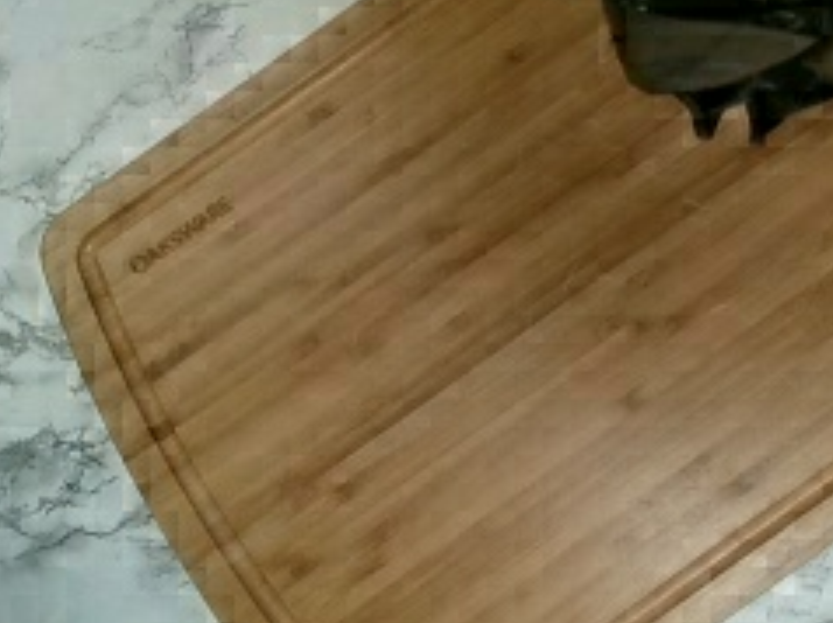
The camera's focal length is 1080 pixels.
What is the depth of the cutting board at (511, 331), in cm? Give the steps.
Real size ≈ 32.0 cm
Opposite edges: (187, 565), (826, 105)
Size in pixels = sqrt((826 - 187)^2 + (565 - 105)^2) = 787 px
Distance from the camera = focal length * real size / size in pixels = 1080 * 32.0 / 787 = 43.9 cm
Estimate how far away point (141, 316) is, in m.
0.46
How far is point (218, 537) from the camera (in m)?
0.44
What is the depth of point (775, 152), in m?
0.44
